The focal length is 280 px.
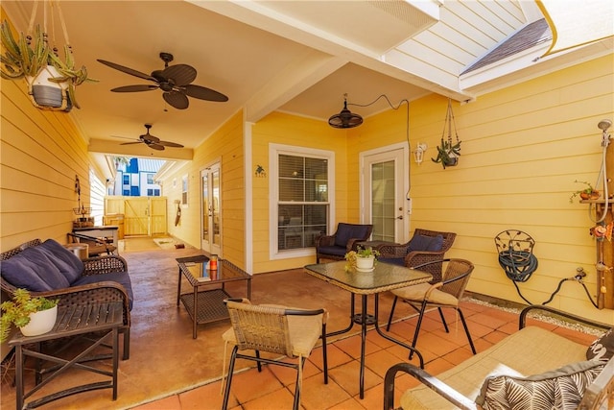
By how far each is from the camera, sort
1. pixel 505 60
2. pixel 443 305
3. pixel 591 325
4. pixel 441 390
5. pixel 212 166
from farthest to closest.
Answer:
pixel 212 166
pixel 505 60
pixel 443 305
pixel 591 325
pixel 441 390

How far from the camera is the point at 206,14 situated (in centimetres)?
242

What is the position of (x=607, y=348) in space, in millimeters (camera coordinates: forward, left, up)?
(1135, -1217, -578)

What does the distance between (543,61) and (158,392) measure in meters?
4.30

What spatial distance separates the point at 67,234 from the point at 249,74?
3.89 meters

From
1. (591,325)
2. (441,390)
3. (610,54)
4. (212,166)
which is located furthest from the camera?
(212,166)

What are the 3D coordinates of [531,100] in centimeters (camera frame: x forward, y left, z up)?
(303, -243, 113)

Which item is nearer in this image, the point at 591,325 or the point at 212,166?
the point at 591,325

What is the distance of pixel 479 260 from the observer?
3504 millimetres

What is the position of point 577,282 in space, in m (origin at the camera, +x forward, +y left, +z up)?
(2.74, -2.63, -0.76)

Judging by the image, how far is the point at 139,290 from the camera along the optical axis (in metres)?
3.96

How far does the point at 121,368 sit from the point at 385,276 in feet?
6.66

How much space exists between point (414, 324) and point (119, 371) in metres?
2.54

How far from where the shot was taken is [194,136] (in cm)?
671

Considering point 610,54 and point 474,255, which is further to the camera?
point 474,255

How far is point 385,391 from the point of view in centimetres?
118

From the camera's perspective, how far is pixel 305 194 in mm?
5293

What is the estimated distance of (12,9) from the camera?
2344mm

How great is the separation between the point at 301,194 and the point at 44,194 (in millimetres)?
3548

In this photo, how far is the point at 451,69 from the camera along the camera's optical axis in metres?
3.28

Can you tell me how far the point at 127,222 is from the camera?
1115cm

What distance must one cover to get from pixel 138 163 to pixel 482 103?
20337mm
